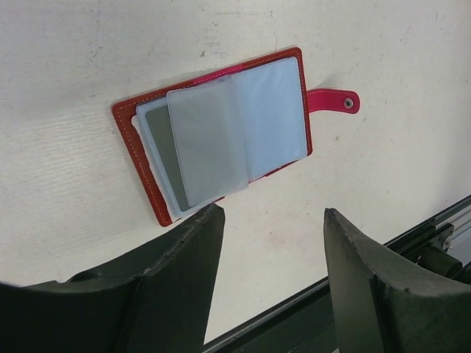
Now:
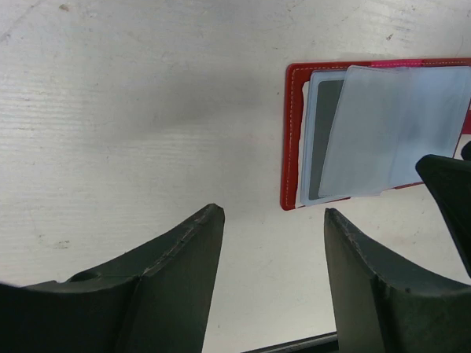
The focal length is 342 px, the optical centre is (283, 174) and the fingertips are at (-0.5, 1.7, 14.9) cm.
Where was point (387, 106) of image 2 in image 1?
[221, 113]
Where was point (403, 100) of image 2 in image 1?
[235, 103]
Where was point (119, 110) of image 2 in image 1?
out of view
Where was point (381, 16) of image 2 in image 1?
[186, 39]
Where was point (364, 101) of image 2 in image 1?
[196, 115]
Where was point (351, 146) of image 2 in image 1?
[202, 156]
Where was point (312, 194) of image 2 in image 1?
[183, 206]
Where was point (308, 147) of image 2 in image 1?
[160, 169]
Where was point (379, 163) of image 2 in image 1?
[234, 162]
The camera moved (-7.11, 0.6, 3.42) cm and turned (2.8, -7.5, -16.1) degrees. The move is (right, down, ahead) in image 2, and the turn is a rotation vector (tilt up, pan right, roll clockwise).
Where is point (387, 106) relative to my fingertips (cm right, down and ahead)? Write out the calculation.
Same point in image 1: (221, 113)
Lens distortion: small
Without the rotation = (221, 113) rotated by (-2.8, 7.5, 16.1) degrees = (283, 122)
Disparity in x = 283 − 387 = -104 px
Pixels from centre = 283 − 283 = 0 px
Depth = (focal length × move right − pixels from centre × move ahead) ÷ disparity = (342 × (-7.11) − 0 × 3.42) ÷ (-104) = (-2431.62 − 0) ÷ (-104) = -2431.62 ÷ (-104) = 23.4 cm
Right of the camera = (x − centre x) × depth ÷ focal length = (387 − 283) × 23.4 ÷ 342 = 7.1 cm
Down from the camera = (y − centre y) × depth ÷ focal length = (106 − 174) × 23.4 ÷ 342 = -4.7 cm
Offset = (right, down, depth) − fingertips = (7.1, -4.7, 23.4) − (-0.5, 1.7, 14.9) = (7.6, -6.4, 8.5) cm
Between the fingers? no
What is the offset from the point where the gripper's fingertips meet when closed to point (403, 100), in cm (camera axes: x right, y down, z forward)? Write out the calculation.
Same point in image 1: (235, 103)
Lens distortion: small
Without the rotation = (235, 103) rotated by (-2.8, 7.5, 16.1) degrees = (299, 116)
Disparity in x = 299 − 403 = -104 px
Pixels from centre = 299 − 283 = 16 px
Depth = (focal length × move right − pixels from centre × move ahead) ÷ disparity = (342 × (-7.11) − 16 × 3.42) ÷ (-104) = (-2431.62 − 54.72) ÷ (-104) = -2486.34 ÷ (-104) = 23.9 cm
Right of the camera = (x − centre x) × depth ÷ focal length = (403 − 283) × 23.9 ÷ 342 = 8.4 cm
Down from the camera = (y − centre y) × depth ÷ focal length = (100 − 174) × 23.9 ÷ 342 = -5.2 cm
Offset = (right, down, depth) − fingertips = (8.4, -5.2, 23.9) − (-0.5, 1.7, 14.9) = (8.9, -6.9, 9.0) cm
Between the fingers? no
